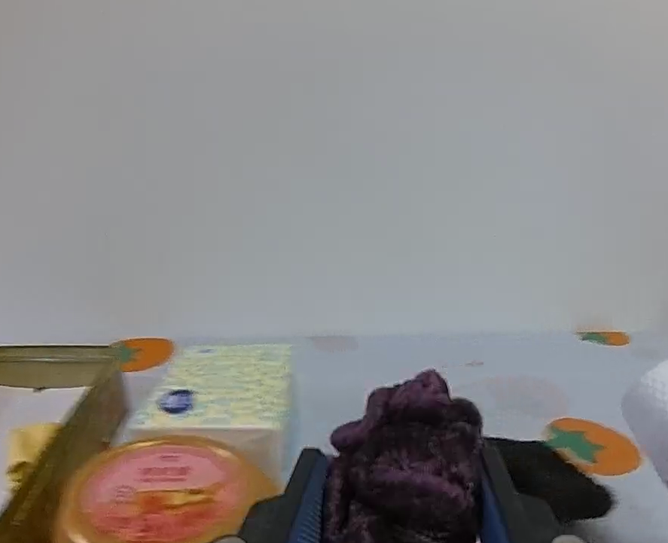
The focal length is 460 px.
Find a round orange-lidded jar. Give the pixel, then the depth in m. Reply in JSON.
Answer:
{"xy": [155, 500], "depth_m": 0.170}

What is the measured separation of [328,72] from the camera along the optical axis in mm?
480

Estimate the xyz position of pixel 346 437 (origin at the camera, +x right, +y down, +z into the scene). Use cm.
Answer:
(0.3, 4.0, 10.7)

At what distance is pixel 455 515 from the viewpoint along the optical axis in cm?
8.6

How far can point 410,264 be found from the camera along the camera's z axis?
0.539 meters

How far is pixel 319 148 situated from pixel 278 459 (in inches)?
13.78

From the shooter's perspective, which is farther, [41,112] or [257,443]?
[41,112]

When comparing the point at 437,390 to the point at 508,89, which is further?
the point at 508,89

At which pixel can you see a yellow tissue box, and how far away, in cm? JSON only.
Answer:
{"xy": [230, 395], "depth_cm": 26.7}

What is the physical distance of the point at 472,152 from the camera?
20.33 inches

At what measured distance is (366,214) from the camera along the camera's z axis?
51.9 centimetres

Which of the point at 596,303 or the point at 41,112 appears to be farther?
the point at 596,303

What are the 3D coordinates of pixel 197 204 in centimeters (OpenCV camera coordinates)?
(-15.2, -7.7, 49.6)

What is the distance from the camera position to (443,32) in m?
0.479

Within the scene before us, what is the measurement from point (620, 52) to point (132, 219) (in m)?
0.664

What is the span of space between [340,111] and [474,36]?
0.187 metres

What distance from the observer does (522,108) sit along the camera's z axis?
51.0cm

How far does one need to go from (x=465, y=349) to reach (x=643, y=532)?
1.057 feet

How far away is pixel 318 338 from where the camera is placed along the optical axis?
529 millimetres
